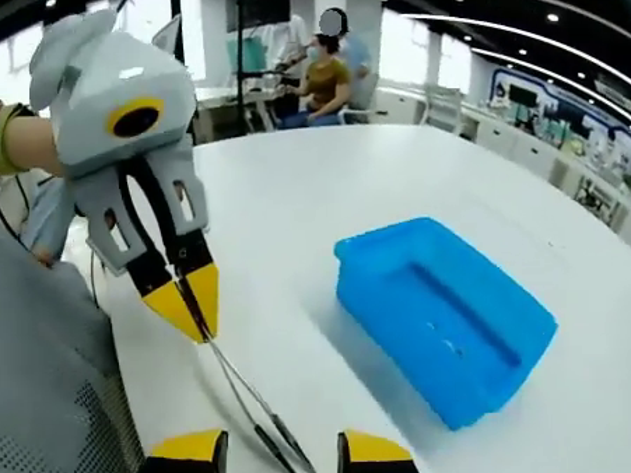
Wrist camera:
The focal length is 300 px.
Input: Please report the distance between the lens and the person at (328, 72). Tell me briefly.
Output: 198.1 centimetres.
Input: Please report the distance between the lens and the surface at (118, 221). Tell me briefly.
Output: 14.0 centimetres.
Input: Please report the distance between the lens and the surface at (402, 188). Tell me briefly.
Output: 47.9 centimetres.
